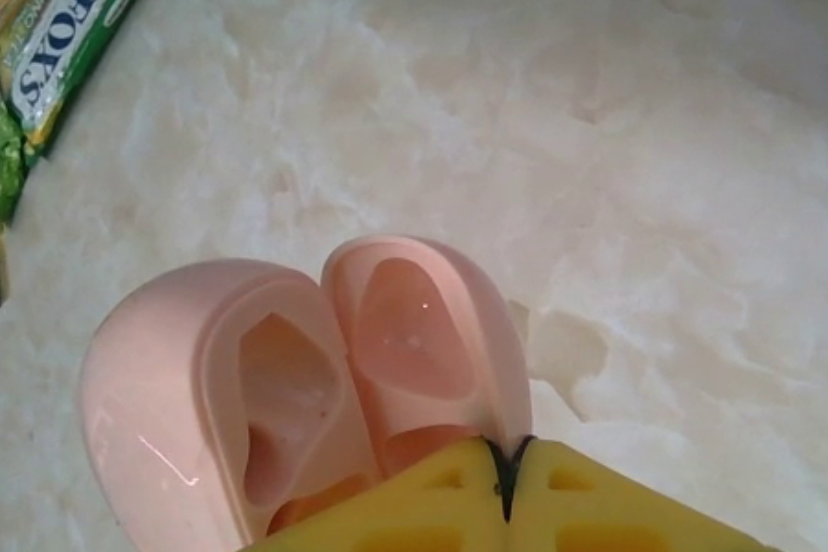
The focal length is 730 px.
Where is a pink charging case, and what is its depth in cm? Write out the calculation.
Location: (251, 394)
Endpoints: (95, 472), (496, 290)
Span in the image = sqrt((496 - 95)^2 + (472 - 290)^2) = 440 px
Physical span: about 5.0 cm
Distance = focal length * physical span / span in the image = 730 * 5.0 / 440 = 8.3 cm
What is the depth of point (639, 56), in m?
0.234
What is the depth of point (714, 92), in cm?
21.9
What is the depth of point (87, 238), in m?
0.385
